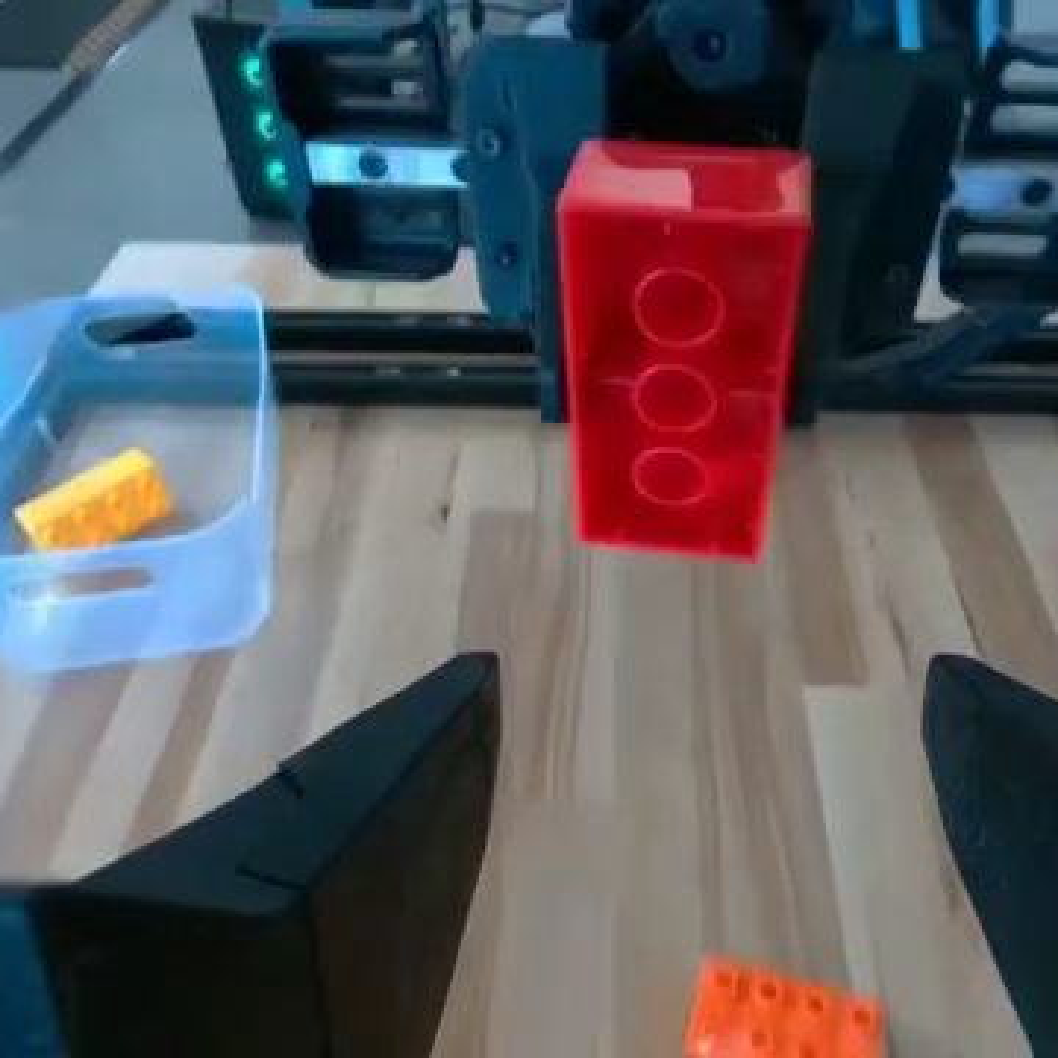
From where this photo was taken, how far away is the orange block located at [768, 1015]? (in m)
It's roughly 0.323 m from the lens.
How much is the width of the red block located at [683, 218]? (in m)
0.032 m wide.
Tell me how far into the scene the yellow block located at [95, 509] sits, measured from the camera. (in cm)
It's roughly 46.5 cm from the lens.
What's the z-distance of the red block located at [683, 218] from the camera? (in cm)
Around 12.3 cm.
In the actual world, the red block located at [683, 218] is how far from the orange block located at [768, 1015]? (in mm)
~288 mm
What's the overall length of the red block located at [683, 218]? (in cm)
Roughly 6.5 cm.
